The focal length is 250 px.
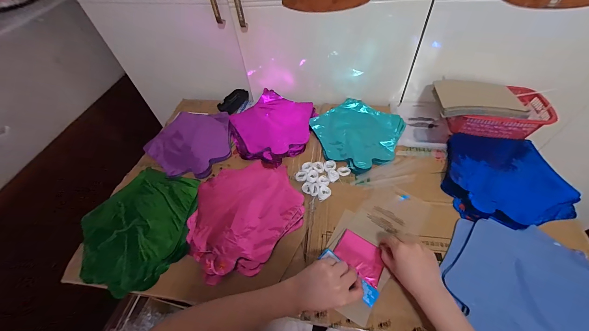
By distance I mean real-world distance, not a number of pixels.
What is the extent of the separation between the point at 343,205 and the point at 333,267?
6.28 inches

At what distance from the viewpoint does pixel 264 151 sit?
2.059 ft

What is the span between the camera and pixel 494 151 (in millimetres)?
602

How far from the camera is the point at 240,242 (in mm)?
482

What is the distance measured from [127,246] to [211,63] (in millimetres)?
877

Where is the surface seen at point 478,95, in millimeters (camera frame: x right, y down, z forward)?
(440, -167, 594)

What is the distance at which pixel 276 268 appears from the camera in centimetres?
47.0

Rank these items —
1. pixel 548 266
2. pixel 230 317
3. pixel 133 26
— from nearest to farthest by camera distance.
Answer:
pixel 230 317 < pixel 548 266 < pixel 133 26

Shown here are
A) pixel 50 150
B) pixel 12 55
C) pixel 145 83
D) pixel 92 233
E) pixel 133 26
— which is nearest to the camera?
pixel 92 233

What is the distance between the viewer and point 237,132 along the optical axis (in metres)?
0.684

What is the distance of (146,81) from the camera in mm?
940

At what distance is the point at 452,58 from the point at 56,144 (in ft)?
3.779

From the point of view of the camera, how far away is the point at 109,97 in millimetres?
868

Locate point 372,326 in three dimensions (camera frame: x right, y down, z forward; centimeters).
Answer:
(12.9, 26.4, 40.7)

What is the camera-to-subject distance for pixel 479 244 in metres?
0.458

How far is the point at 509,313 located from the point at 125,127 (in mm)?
1158

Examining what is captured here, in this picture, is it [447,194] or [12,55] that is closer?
[447,194]

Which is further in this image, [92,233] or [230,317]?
[92,233]

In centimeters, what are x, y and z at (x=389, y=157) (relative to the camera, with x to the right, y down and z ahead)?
(22.6, -1.9, 59.2)

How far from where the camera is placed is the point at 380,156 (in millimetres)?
593

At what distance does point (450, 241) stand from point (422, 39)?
465 millimetres

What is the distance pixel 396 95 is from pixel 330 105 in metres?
0.195

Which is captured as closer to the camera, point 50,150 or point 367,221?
point 367,221
